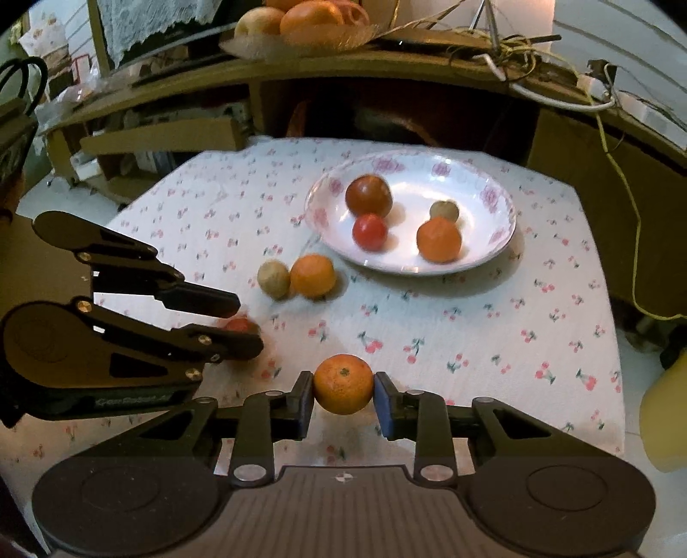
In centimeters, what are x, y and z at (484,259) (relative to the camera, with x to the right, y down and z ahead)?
(9.3, -2.9, 20.0)

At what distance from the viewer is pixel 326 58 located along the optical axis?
1.023 ft

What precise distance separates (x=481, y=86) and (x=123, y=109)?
0.728 metres

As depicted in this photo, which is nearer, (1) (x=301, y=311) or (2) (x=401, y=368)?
(2) (x=401, y=368)

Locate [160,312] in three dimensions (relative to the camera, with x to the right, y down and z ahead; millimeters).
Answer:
(-158, 9, 238)

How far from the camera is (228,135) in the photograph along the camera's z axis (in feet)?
1.350

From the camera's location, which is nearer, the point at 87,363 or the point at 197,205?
the point at 87,363

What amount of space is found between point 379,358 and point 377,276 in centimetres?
7.0

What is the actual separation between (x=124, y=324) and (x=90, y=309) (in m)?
0.016

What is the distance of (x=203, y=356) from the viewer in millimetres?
134

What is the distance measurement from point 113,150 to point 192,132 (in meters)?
0.351

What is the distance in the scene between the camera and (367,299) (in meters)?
0.230

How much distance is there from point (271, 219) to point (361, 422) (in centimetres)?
21.7

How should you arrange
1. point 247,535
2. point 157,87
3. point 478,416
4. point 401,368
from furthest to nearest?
point 157,87, point 401,368, point 478,416, point 247,535

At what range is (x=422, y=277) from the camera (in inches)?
9.36

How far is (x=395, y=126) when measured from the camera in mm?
422

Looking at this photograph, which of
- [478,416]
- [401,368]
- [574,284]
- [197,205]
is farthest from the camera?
[197,205]

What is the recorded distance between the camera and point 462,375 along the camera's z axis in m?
0.185

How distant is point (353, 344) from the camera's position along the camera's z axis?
0.208 meters

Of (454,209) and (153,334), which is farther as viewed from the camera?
(454,209)

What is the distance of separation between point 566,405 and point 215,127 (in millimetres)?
541

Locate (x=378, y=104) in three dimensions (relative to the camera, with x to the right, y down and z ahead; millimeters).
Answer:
(49, -296, 409)

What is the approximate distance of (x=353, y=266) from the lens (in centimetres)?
25.0
